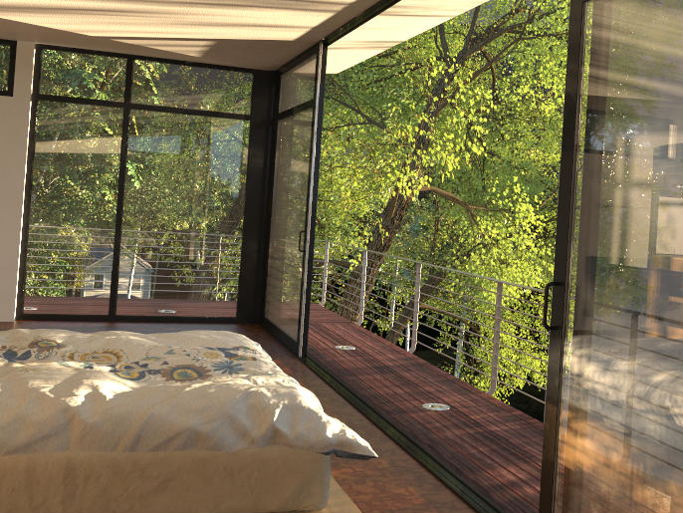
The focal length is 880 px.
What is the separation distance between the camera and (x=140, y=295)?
857cm

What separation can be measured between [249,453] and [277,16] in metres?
3.62

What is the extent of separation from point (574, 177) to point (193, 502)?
1.60m

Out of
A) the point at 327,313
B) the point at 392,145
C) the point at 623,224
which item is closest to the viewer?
the point at 623,224

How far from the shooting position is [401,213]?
1246 centimetres

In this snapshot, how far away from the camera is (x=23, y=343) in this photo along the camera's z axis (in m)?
3.64

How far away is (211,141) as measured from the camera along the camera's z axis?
8.61m

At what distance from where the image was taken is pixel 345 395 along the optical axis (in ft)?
18.6

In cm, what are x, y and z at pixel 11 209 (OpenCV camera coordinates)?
(-288, -43, 813)

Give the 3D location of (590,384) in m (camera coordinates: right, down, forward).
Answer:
(0.81, 0.42, 2.83)

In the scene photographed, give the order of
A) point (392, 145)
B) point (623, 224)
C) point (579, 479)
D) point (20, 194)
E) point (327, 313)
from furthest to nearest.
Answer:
point (392, 145), point (327, 313), point (20, 194), point (579, 479), point (623, 224)

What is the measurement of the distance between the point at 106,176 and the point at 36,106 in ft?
2.82

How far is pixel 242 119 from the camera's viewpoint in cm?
866

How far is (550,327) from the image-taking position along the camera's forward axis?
305 cm

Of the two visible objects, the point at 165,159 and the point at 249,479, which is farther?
the point at 165,159

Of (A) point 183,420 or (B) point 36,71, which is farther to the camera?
(B) point 36,71

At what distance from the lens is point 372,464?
14.0ft

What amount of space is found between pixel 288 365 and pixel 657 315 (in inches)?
177

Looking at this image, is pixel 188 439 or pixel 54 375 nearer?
pixel 188 439

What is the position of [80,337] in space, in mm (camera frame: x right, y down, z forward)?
(-1064, 325, 3797)

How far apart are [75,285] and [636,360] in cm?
670

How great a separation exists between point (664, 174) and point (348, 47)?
527 cm

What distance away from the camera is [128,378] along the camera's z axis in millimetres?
3139
